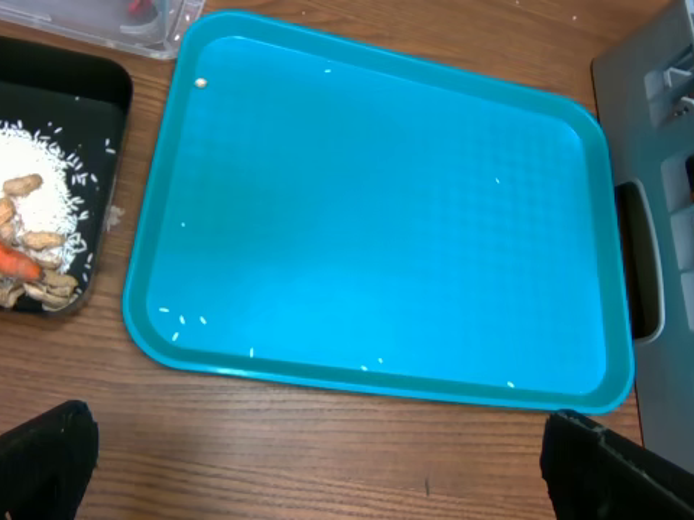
the point at x=370, y=181 camera depth: 40.1 cm
the point at x=220, y=197 camera depth: 35.8 cm
the point at x=610, y=159 camera depth: 48.7 cm
the point at x=49, y=59 camera depth: 31.7 cm
the point at x=671, y=205 camera depth: 42.1 cm
